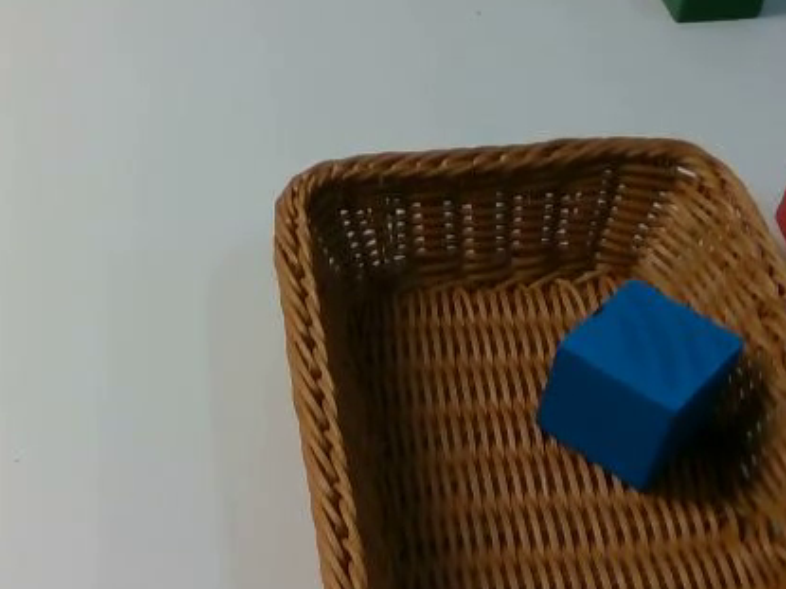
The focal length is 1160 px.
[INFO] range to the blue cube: 43 cm.
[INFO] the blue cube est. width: 6 cm.
